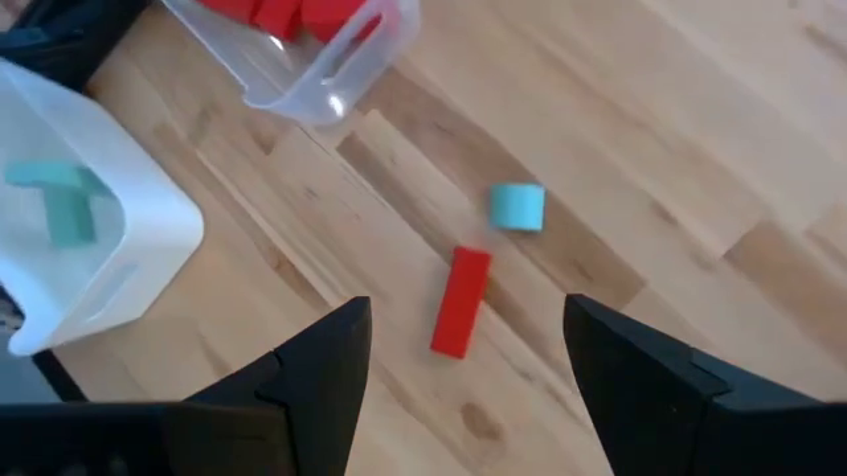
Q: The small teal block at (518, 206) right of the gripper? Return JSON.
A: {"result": true}
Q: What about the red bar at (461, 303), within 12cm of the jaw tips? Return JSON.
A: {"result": false}
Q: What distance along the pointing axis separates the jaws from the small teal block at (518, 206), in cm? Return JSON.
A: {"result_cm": 18.4}
